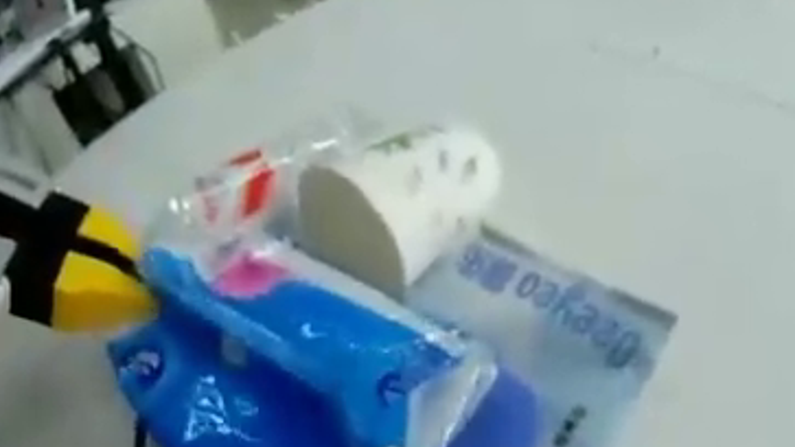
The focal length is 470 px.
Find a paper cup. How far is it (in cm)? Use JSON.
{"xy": [390, 207], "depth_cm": 18.1}
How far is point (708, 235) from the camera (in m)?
0.204
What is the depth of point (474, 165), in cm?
21.0
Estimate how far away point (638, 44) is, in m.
0.362
